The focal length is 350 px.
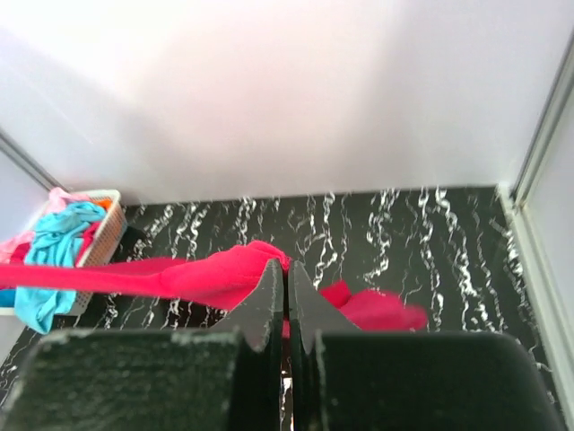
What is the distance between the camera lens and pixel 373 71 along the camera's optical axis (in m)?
0.606

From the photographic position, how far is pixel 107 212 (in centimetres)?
89.6

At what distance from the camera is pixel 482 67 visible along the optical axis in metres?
0.576

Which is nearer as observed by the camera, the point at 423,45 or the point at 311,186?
the point at 423,45

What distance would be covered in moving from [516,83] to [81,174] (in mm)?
1022

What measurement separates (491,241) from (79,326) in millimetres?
923

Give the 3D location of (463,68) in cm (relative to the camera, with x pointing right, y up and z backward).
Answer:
(28.8, 25.2, -58.1)

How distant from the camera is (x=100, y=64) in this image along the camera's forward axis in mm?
661

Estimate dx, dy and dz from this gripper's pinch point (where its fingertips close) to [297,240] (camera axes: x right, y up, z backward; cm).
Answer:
(1.7, -2.9, -66.3)

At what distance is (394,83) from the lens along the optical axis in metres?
0.618

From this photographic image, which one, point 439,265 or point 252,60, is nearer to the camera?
point 252,60

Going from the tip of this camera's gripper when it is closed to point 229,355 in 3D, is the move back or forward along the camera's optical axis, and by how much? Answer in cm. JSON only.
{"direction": "back", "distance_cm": 11.3}

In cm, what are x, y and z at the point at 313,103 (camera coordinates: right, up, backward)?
(4.4, 22.2, -67.4)

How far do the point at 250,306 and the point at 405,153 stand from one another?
28.18 inches

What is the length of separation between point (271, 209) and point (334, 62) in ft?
1.309

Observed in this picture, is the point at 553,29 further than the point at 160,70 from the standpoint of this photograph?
No

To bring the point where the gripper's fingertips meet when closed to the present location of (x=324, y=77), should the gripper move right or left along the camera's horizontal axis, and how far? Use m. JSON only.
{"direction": "right", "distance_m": 0.062}

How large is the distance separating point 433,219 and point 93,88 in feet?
2.493

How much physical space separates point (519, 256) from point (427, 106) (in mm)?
335

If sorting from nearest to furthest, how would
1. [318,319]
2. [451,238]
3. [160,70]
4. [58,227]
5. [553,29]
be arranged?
1. [318,319]
2. [553,29]
3. [160,70]
4. [451,238]
5. [58,227]

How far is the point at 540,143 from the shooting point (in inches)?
25.51

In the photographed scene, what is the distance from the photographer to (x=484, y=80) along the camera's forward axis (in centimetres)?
59.2

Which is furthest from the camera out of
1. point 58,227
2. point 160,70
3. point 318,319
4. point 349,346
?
point 58,227

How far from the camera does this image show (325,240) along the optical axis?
0.794 meters

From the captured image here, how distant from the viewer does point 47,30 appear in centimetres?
62.1

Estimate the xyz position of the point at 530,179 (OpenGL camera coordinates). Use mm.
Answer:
(491, 82, -712)

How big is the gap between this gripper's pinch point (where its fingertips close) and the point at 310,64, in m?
0.546
